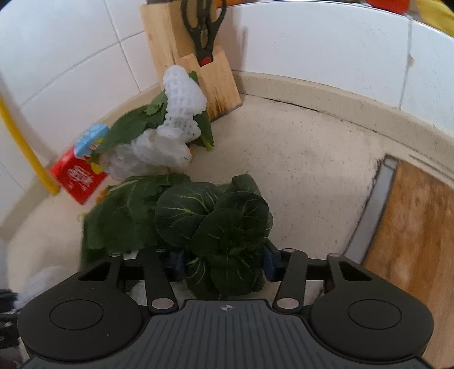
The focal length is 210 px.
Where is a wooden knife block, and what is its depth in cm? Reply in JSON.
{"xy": [170, 44], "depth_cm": 23.5}
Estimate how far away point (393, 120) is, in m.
0.205
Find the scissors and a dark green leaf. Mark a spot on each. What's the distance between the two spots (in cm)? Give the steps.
Scissors: pixel (205, 31), depth ≈ 22.7 cm
Dark green leaf: pixel (182, 208), depth ≈ 11.2 cm
Offset in the image plane ≈ 23.0 cm
Depth offset = 22.7 − 11.2 = 11.5 cm
Distance = √(offset in the image plane² + depth offset²) = √(23.0² + 11.5²) = 25.7 cm
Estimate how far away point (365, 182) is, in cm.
18.9
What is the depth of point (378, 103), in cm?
21.5
